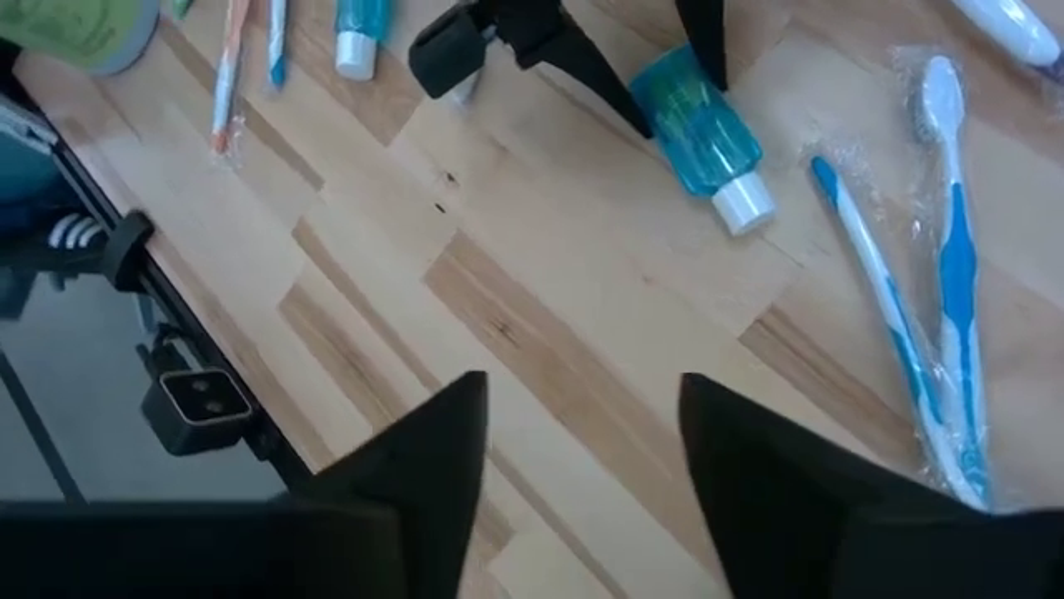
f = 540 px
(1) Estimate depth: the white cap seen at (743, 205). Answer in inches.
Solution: 9.4 inches
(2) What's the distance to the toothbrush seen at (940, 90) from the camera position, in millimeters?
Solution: 215 millimeters
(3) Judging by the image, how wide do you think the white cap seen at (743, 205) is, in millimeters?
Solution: 22 millimeters
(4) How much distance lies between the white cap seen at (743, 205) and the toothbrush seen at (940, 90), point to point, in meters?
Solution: 0.085 meters
